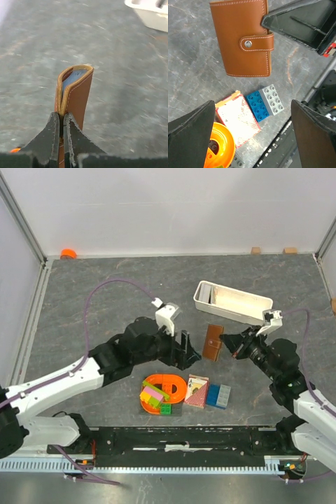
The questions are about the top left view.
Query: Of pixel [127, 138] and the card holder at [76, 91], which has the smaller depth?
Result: The card holder at [76, 91]
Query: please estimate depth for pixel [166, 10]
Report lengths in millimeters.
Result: 280 mm
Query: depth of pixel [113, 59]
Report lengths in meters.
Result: 0.370 m
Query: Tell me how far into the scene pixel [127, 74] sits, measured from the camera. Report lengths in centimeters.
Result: 33.8 cm
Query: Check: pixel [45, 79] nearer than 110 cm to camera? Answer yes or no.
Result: Yes
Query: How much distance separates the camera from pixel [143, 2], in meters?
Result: 0.314 m
